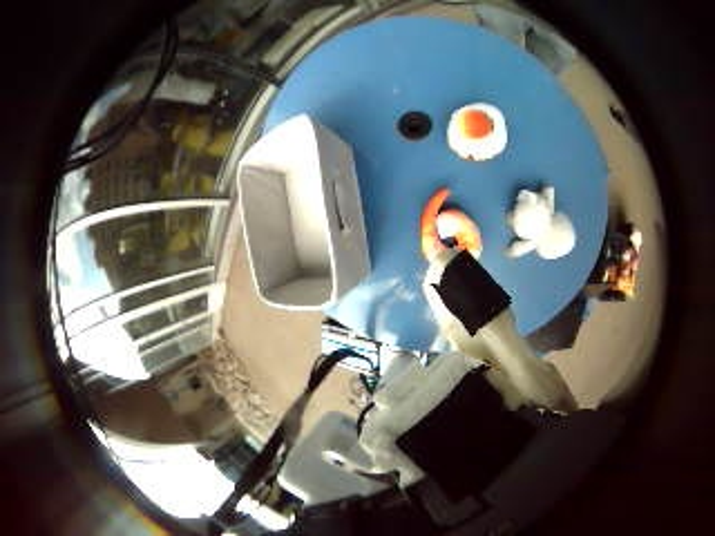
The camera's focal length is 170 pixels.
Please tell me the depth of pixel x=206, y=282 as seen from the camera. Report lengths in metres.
2.026 m
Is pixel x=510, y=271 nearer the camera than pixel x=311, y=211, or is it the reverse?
pixel x=510, y=271
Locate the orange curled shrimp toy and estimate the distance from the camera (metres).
x=447, y=222, 0.274 m
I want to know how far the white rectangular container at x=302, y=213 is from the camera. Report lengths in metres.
0.444 m
